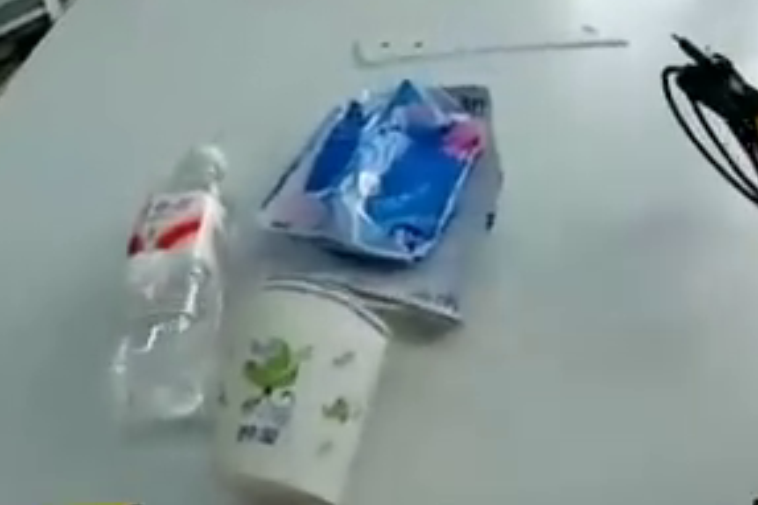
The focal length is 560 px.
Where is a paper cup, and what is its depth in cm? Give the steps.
Location: (302, 368)
Edges: (225, 367), (368, 406)
Size in pixels = sqrt((368 - 225)^2 + (406 - 367)^2) = 148 px
Physical size ≈ 5.9 cm
Distance from the camera = focal length * physical size / size in pixels = 560 * 5.9 / 148 = 22.3 cm
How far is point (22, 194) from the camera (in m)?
0.367
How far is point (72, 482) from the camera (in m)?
0.216
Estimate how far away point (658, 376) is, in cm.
27.1
